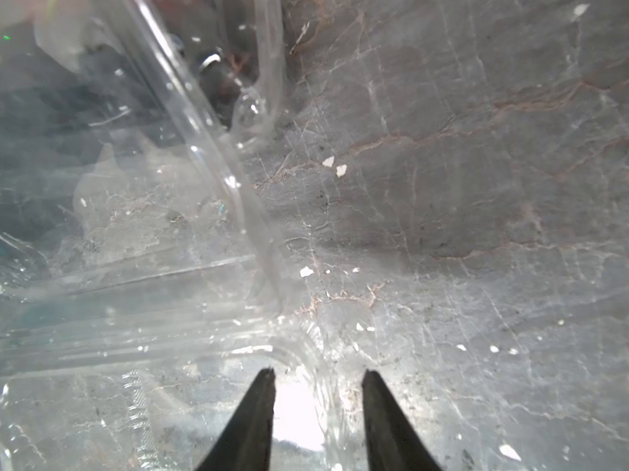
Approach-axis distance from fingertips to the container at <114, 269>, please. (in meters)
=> Around 0.080 meters to go.
